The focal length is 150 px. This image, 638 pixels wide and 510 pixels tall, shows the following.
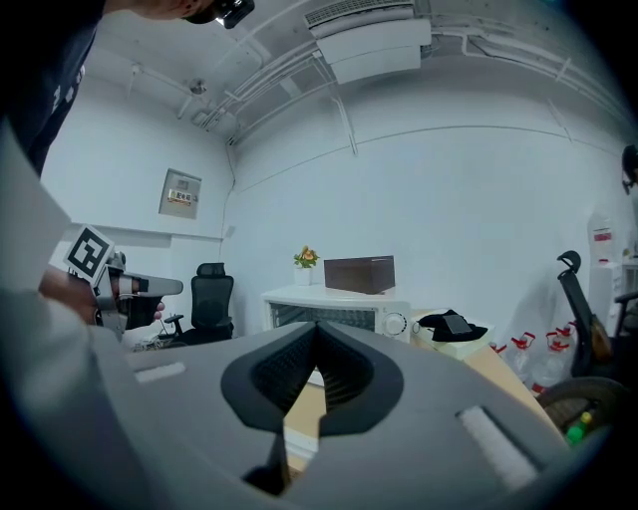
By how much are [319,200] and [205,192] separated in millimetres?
1514

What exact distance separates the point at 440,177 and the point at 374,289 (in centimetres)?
109.4

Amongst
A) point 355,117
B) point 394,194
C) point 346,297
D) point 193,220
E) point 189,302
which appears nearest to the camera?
point 346,297

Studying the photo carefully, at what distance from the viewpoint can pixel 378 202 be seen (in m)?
1.079

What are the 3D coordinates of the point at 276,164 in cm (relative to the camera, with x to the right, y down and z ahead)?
(-50.2, -97.0, 156.3)

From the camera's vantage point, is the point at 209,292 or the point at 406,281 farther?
the point at 209,292

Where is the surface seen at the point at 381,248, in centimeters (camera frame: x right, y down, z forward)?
(44.2, -0.8, 105.6)

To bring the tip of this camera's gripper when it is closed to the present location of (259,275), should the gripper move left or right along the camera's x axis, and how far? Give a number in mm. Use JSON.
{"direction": "left", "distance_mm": 659}

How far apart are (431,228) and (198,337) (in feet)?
7.063

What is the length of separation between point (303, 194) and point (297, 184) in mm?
143

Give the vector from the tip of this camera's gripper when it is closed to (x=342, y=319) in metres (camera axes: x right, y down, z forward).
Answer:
(0.098, 0.236, 0.484)

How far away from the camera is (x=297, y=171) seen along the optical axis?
142.9 cm

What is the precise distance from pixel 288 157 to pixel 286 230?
2.708ft

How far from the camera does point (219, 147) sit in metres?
1.712

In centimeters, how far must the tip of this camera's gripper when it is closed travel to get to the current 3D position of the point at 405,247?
106.5

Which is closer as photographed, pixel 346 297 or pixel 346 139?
pixel 346 297

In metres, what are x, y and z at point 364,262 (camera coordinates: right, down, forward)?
(0.116, 0.034, 0.391)

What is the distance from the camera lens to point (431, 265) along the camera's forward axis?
2.944ft

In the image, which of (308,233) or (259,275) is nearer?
(308,233)

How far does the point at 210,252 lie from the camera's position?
1.630m

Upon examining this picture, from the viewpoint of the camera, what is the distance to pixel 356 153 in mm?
1170

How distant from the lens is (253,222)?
65.32 inches

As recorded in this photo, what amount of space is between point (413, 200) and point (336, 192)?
611mm

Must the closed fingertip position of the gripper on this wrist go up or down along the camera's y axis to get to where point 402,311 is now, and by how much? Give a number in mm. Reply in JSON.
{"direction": "down", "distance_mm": 82}

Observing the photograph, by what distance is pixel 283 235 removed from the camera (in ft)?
4.763

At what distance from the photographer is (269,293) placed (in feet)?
1.500

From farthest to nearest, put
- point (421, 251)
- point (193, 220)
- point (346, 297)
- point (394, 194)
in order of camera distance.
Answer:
1. point (193, 220)
2. point (394, 194)
3. point (421, 251)
4. point (346, 297)
